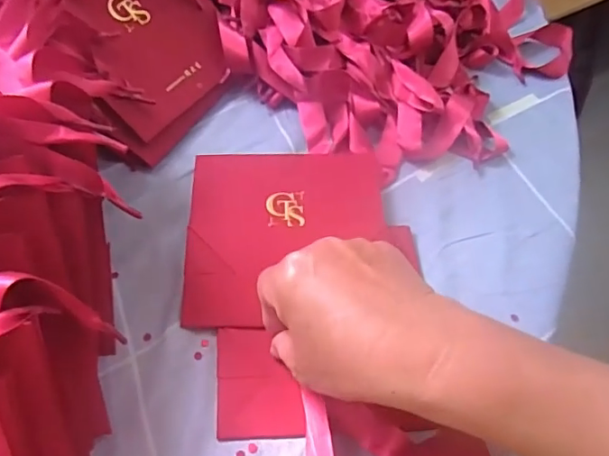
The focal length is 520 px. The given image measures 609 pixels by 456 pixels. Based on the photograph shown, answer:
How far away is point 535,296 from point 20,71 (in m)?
0.357

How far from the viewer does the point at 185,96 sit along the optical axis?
43.3 centimetres

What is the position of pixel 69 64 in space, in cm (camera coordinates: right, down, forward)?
(-15.1, -10.5, 32.8)

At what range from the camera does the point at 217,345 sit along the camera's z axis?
0.326m

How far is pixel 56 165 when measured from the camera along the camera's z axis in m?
0.282

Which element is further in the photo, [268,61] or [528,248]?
[268,61]

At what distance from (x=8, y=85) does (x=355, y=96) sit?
0.837 feet

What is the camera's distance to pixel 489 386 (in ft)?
0.723

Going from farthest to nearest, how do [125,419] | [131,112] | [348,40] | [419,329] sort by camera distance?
[348,40], [131,112], [125,419], [419,329]

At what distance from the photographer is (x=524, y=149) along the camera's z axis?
451mm

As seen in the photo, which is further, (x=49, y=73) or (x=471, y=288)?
(x=471, y=288)

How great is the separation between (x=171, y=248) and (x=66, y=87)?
5.24 inches

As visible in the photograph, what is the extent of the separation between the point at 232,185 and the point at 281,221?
4.8cm

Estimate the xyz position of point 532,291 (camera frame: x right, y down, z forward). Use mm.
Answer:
(156, 44, 368)

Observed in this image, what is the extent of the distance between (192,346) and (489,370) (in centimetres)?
18.0

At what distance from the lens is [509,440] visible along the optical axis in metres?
0.224

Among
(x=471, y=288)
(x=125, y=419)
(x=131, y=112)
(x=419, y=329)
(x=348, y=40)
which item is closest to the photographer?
(x=419, y=329)

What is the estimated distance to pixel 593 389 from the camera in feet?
0.732

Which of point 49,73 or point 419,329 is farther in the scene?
point 49,73

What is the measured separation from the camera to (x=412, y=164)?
0.432 m

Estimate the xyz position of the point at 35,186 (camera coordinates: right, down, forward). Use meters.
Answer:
(-0.137, -0.021, 0.260)

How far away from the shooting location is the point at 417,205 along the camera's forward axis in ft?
1.314

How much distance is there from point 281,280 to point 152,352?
12.0 centimetres
